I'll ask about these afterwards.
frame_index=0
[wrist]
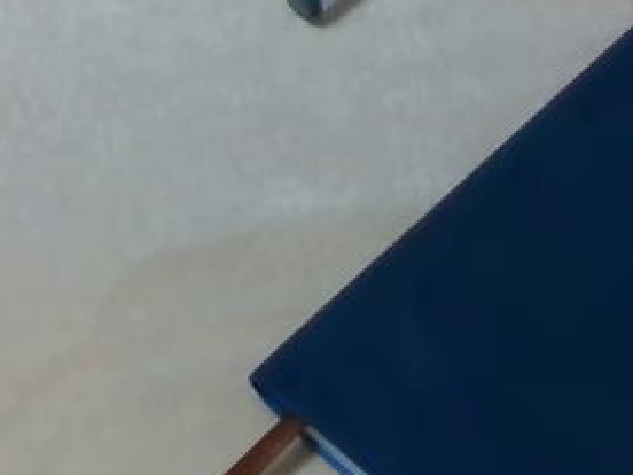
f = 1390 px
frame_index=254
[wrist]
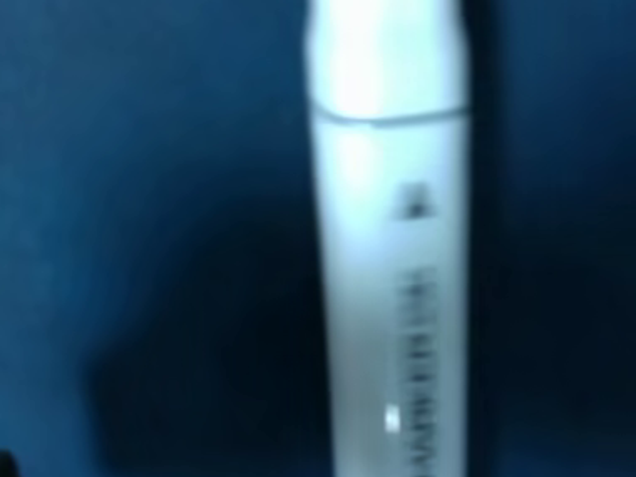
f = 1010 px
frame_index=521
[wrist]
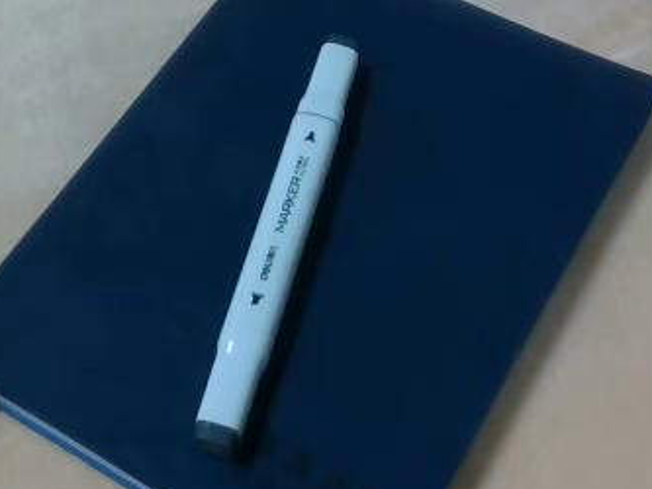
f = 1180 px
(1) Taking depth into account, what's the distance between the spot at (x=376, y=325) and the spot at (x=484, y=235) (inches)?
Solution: 1.9 in
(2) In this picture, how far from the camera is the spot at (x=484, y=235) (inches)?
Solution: 15.1 in
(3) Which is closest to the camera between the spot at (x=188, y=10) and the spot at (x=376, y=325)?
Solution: the spot at (x=376, y=325)
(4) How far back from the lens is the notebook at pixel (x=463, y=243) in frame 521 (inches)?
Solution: 15.0 in
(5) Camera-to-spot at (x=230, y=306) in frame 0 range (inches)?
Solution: 15.1 in
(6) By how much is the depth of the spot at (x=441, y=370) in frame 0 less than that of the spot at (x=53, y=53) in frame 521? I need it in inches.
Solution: 2.3 in
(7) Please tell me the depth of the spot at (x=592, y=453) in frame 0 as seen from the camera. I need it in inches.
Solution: 13.6 in
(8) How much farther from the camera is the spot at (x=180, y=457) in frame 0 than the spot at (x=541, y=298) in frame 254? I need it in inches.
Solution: 9.0 in
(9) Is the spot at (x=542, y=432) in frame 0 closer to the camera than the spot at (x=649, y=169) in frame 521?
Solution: yes
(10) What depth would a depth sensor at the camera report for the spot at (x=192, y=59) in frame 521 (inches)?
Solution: 16.2 in
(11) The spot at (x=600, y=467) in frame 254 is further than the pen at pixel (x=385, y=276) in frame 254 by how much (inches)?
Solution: 1.2 in
